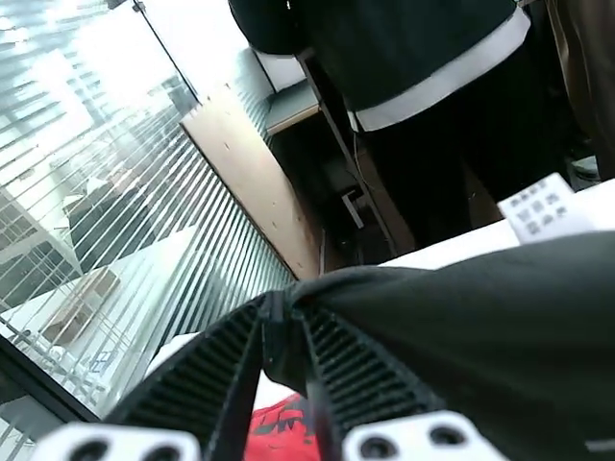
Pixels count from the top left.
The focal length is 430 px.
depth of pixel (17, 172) I'd estimate 76.9 cm.
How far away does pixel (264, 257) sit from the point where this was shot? The camera is 145.4 cm from pixel (264, 257).
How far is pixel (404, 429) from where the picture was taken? Roughly 7.3 cm.
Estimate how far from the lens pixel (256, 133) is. It's 184.3 cm away.
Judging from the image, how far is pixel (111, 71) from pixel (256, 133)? Roughly 75.5 cm in a straight line.
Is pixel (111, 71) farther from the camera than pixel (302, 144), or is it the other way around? Pixel (302, 144), it's more distant.
